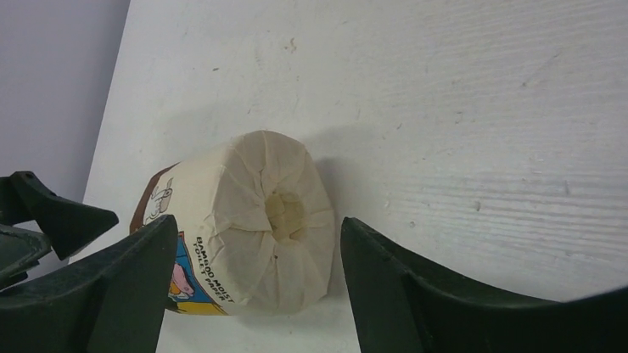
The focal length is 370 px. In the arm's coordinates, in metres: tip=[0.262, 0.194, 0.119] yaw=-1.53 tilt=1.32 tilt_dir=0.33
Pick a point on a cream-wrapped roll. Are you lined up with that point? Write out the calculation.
Cream-wrapped roll: at (244, 197)
Spot straight below the gripper: (400, 249)
Gap right in the image ≈ -0.047 m
Gap up in the image ≈ 0.027 m
Image right, in the arm's axes = (cos(yaw), sin(yaw)) = (cos(-1.53), sin(-1.53)) = (0.041, -0.999)
Image up, in the arm's axes = (-sin(yaw), cos(yaw)) = (0.999, 0.041)
Move = gap right × image right + gap up × image up = -0.047 × (0.041, -0.999) + 0.027 × (0.999, 0.041) = (0.025, 0.048) m
Goal = tip + move = (0.262, 0.194) + (0.025, 0.048) = (0.287, 0.242) m
Length of the move = √(0.025² + 0.048²) = 0.054 m
Lined up (within 0.02 m)? 0.054 ≥ 0.02, so no
